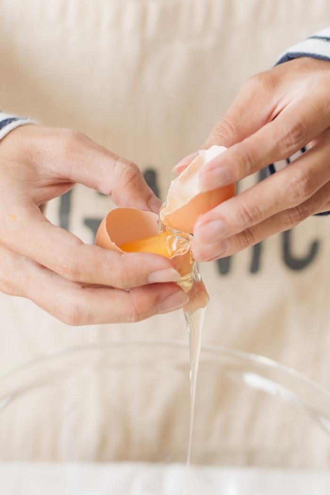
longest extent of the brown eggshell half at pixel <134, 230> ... 4.9 centimeters
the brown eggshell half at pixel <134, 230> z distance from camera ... 43.6 centimeters
